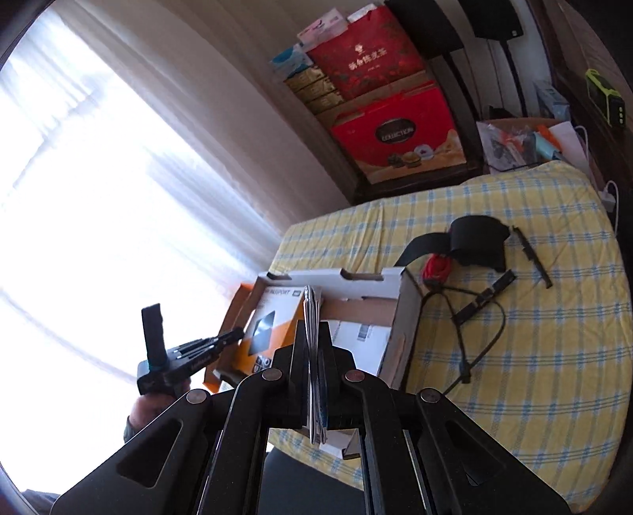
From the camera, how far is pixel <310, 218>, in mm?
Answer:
660 millimeters
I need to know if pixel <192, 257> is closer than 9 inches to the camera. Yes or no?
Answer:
no
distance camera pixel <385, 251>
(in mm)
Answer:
337 millimeters
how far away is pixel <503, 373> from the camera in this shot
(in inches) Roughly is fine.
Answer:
6 inches
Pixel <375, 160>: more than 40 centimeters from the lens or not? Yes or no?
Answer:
yes
